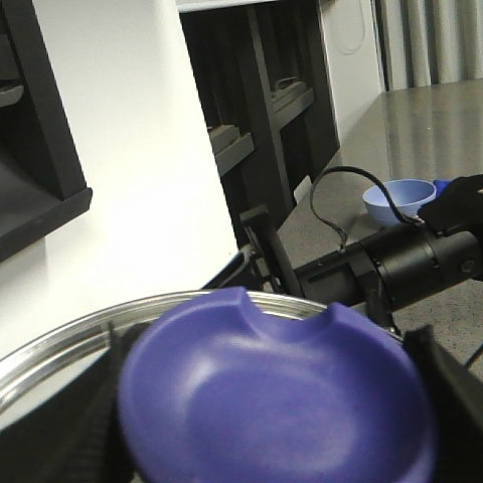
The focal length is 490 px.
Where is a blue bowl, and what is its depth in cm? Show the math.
Pixel: (236, 392)
Edge pixels: (120, 385), (422, 385)
Size in pixels = 422 - 120 = 302 px
Actual size ≈ 5.2 cm
Distance = focal length · actual size / size in pixels = 490 · 5.2 / 302 = 8.4 cm
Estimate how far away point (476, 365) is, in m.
0.62
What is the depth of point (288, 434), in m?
0.08
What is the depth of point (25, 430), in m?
0.07
